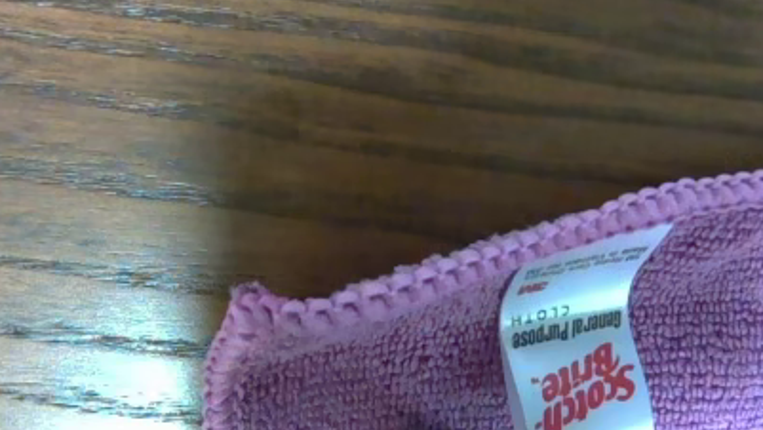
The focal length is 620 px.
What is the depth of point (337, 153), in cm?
8.7
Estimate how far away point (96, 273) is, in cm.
8.7
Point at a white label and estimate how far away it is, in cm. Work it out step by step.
Location: (575, 375)
Edge pixels: (502, 340), (637, 351)
Size in pixels = √((637 - 502)² + (351 - 340)²) = 135 px
Actual size ≈ 2.0 cm
Distance = focal length × actual size / size in pixels = 620 × 2.0 / 135 = 9.2 cm
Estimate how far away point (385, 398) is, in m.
0.089
